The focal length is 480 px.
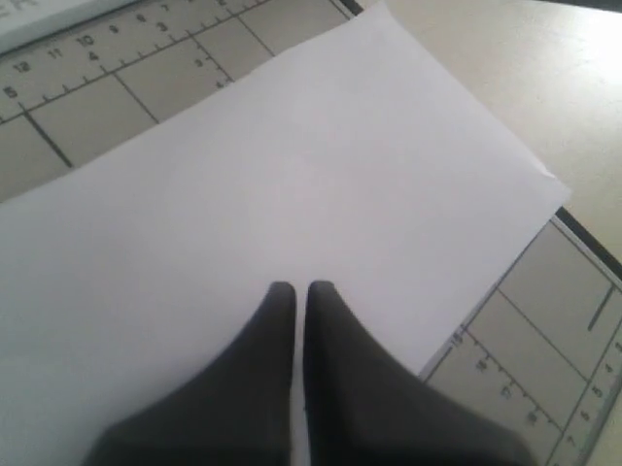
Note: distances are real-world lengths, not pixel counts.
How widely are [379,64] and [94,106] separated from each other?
113mm

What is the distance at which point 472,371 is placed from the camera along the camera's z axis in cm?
14.6

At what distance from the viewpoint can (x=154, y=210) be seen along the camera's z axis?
151 mm

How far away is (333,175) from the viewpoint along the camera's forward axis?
0.564 ft

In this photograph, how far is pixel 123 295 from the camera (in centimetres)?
13.8

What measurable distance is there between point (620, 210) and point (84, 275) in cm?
20.8

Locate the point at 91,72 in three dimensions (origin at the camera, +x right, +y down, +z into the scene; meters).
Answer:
(-0.075, -0.048, 0.167)

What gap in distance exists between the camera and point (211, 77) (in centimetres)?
17.8

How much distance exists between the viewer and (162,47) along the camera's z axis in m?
0.180

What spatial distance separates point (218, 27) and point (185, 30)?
0.043 feet

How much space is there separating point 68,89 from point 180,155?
44 mm

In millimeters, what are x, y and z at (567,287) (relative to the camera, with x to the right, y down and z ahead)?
(92, 27, 172)

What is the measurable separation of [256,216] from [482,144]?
10.1cm

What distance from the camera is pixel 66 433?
0.395ft

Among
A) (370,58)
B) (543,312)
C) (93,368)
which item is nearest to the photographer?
(93,368)

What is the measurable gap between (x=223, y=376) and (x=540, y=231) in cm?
14.9

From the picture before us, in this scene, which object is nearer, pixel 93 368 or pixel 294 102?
pixel 93 368

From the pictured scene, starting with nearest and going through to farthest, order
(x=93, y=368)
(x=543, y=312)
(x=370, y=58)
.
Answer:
(x=93, y=368)
(x=543, y=312)
(x=370, y=58)

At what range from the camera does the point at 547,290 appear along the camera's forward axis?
16.8cm

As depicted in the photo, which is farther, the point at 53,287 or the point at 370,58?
the point at 370,58

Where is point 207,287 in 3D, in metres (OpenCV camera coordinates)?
(-0.031, 0.023, 0.144)

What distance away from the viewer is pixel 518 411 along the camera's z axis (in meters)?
0.145

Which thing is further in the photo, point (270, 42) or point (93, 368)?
point (270, 42)
